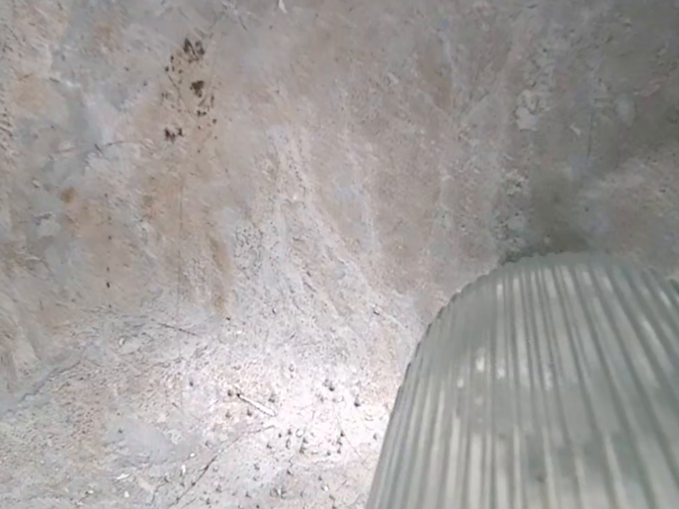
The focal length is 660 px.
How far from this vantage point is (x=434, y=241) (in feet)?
0.62

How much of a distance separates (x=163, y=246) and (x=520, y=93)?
11.1 centimetres

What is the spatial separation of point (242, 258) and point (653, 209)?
114mm

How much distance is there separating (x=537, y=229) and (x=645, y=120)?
0.120ft

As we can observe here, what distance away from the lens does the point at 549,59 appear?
0.17 meters

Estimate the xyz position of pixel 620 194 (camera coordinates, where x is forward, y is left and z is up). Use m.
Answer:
(0.176, -0.074, 0.014)

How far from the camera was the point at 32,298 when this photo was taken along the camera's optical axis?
0.22 meters

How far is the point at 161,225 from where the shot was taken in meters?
0.20

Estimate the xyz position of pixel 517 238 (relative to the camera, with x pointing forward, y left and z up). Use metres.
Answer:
(0.183, -0.049, 0.004)

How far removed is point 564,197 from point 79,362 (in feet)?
0.52

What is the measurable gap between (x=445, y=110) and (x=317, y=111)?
0.04 metres

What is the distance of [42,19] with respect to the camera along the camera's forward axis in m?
0.20

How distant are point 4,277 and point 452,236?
5.69 inches

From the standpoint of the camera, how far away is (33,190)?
20.8 centimetres

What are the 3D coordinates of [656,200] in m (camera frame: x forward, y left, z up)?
(0.175, -0.083, 0.013)

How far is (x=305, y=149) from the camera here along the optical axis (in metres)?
0.19

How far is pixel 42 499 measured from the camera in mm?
233

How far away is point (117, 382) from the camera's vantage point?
21.7 centimetres
